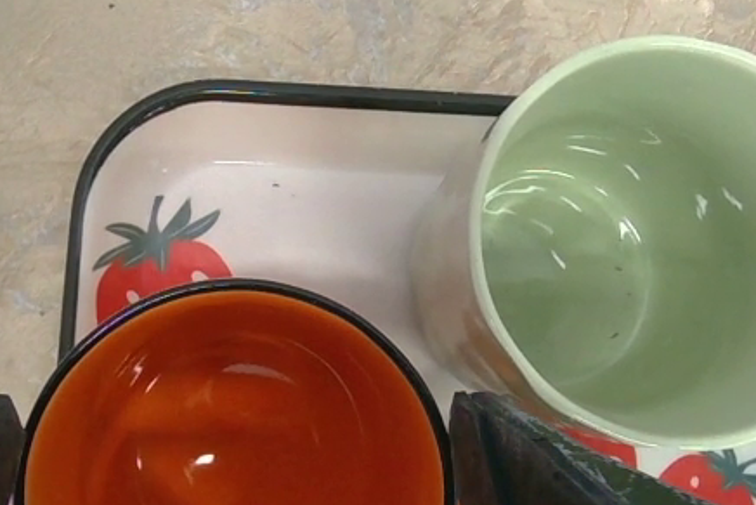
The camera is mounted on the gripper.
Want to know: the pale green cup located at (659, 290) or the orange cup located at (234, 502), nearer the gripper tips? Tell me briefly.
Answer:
Go with the orange cup.
